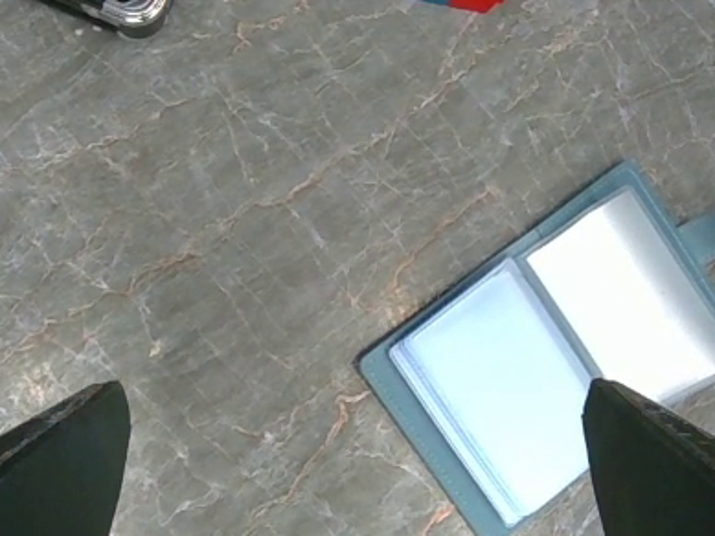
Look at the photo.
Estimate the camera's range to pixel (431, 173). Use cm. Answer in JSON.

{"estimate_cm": 35.1}

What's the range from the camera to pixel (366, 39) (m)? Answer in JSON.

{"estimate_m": 0.349}

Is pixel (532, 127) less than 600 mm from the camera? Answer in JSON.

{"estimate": true}

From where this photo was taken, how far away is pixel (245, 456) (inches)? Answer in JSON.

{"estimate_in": 12.9}

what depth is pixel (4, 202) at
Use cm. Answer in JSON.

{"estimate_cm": 31.4}

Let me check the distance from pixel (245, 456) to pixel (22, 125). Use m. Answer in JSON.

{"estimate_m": 0.159}

